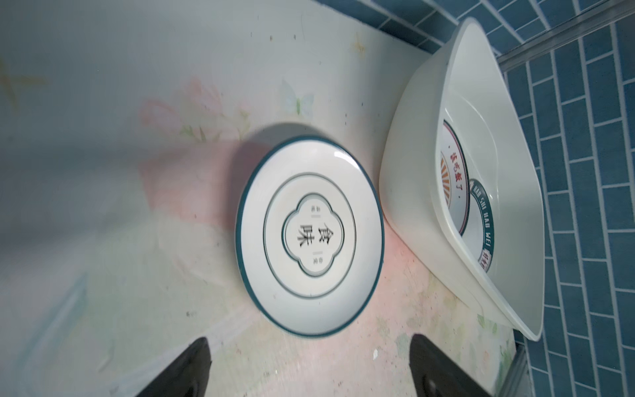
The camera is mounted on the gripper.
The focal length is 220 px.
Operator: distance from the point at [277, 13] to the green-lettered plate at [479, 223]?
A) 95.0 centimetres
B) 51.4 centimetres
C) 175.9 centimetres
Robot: B
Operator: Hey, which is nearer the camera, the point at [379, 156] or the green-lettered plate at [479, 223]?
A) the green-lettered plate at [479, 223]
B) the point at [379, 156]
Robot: B
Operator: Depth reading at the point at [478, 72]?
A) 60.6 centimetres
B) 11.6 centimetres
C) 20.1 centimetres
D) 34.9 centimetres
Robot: D
